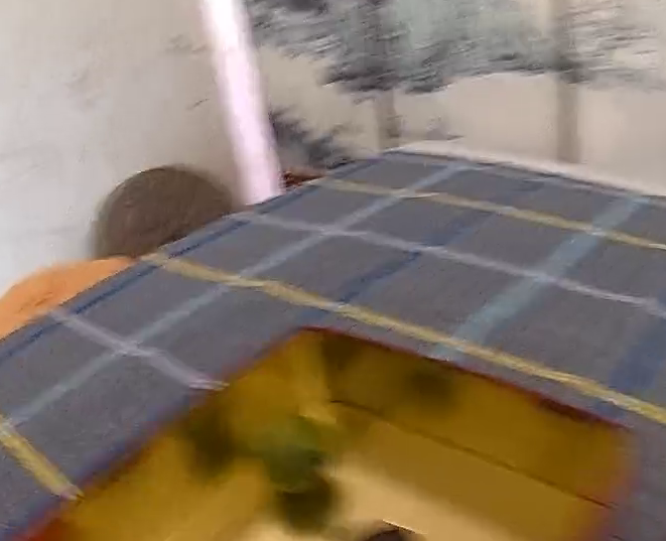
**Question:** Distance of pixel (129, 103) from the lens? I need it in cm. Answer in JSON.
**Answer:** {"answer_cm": 167.8}

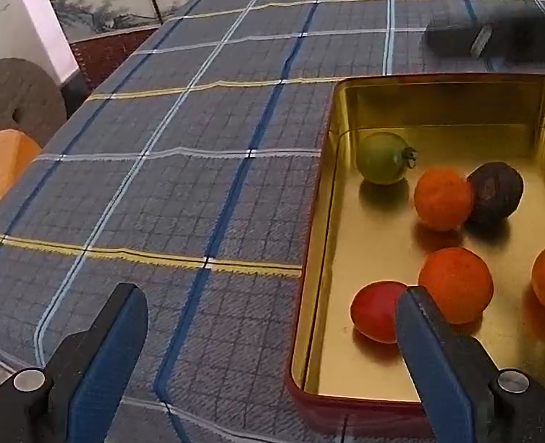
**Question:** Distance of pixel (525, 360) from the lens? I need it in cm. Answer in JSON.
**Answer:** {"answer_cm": 19.7}

